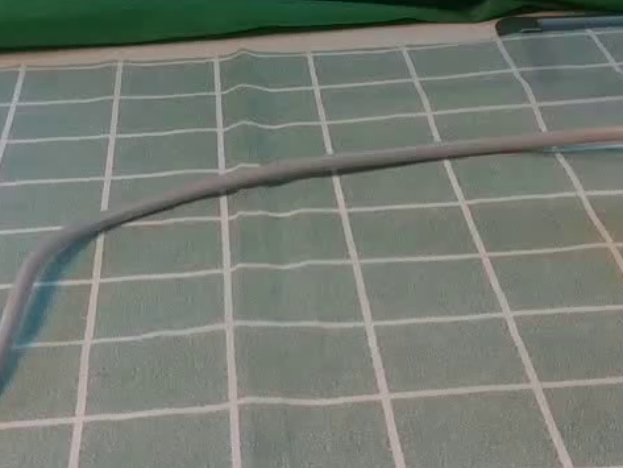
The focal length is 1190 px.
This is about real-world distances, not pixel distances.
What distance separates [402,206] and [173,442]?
0.504 feet

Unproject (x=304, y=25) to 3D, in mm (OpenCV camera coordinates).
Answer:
(-3, -106, 615)

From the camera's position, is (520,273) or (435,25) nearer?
(520,273)

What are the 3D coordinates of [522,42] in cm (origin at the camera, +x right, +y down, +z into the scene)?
(10.4, -9.4, 59.4)

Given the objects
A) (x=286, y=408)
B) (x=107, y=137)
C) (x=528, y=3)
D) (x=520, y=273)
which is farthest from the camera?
(x=528, y=3)

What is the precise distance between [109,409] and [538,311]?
0.147 meters

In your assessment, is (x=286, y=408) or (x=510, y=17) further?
(x=510, y=17)

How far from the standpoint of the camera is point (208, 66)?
0.581 metres

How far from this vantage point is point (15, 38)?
1.963 feet

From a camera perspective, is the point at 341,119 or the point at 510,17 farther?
the point at 510,17

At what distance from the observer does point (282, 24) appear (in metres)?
0.612

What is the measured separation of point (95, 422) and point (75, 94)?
9.33 inches

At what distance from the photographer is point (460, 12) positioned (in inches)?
24.37

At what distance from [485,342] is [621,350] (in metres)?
0.044

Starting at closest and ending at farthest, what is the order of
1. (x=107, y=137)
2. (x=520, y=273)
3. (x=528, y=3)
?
(x=520, y=273)
(x=107, y=137)
(x=528, y=3)

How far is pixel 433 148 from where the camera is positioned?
49.7 cm

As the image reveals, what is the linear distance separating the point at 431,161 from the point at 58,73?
0.196 m

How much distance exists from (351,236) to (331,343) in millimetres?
65

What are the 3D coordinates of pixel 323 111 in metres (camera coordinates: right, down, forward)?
(0.005, -0.055, 0.536)

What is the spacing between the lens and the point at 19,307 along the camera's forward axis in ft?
1.355

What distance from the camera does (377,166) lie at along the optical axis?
493 millimetres

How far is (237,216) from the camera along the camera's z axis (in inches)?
18.19

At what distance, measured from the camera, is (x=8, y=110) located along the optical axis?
54.6cm
